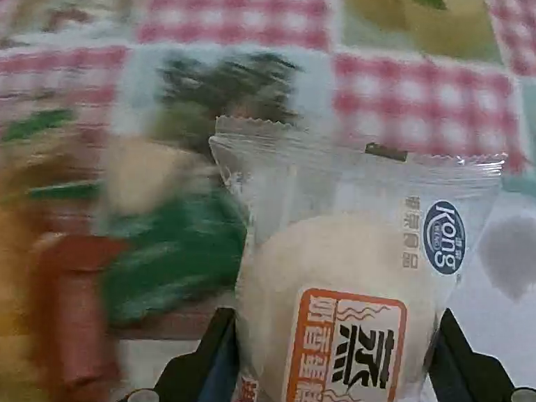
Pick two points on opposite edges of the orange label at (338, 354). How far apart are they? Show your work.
Real size ≈ 2.6 cm
Edges: (290, 347), (400, 364)
Size in pixels = √((400 − 290)² + (364 − 347)²) = 111 px
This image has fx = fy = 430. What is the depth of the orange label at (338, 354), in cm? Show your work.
Distance from the camera = focal length × real size / size in pixels = 430 × 2.6 / 111 = 10.1 cm
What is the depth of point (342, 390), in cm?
9.2
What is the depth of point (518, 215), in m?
0.231
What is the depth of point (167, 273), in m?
0.176
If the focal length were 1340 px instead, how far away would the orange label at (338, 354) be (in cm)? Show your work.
Distance from the camera = focal length × real size / size in pixels = 1340 × 2.6 / 111 = 31.4 cm
